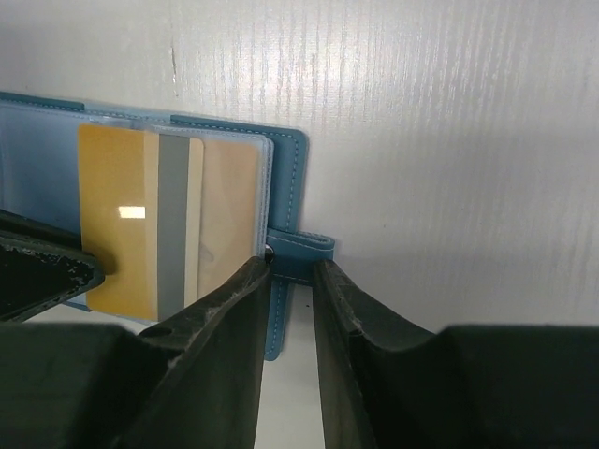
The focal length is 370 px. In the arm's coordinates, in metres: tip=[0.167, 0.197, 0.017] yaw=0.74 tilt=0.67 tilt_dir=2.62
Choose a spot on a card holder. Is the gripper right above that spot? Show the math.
Card holder: pixel (38, 126)
Spot straight below the gripper: (293, 263)
Offset right in the image ~ -0.119 m
Offset up in the image ~ 0.056 m
Image right, in the arm's axes = (cos(yaw), sin(yaw)) = (cos(0.74), sin(0.74)) = (0.738, 0.674)
Image up, in the arm's axes = (-sin(yaw), cos(yaw)) = (-0.674, 0.738)
Move = offset right * image right + offset up * image up = -0.119 * (0.738, 0.674) + 0.056 * (-0.674, 0.738) = (-0.126, -0.039) m
Goal = tip + move = (0.167, 0.197) + (-0.126, -0.039) = (0.041, 0.158) m
Length of the move = sqrt((-0.126)**2 + (-0.039)**2) = 0.132 m
Lined up (within 0.02 m)? 0.132 >= 0.02, so no
